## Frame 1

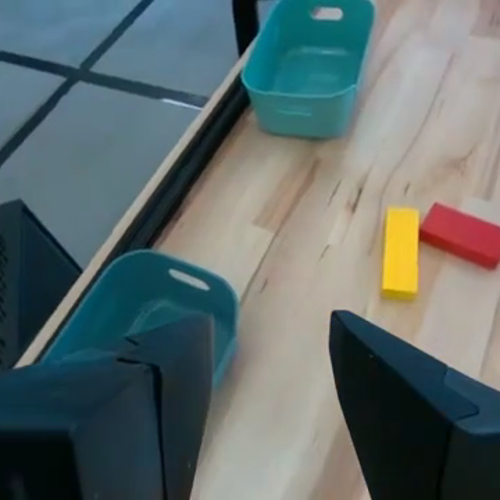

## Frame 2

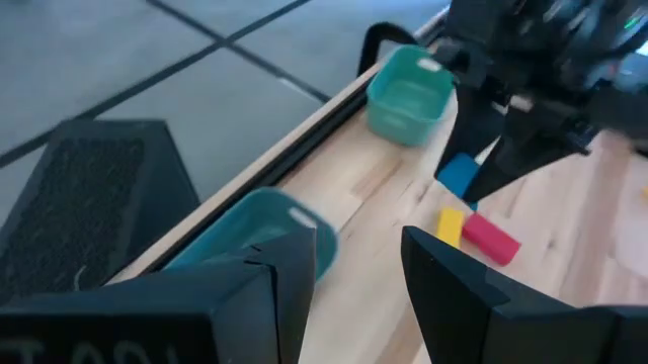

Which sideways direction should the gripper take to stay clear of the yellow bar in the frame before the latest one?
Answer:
left
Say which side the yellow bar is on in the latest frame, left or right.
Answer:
right
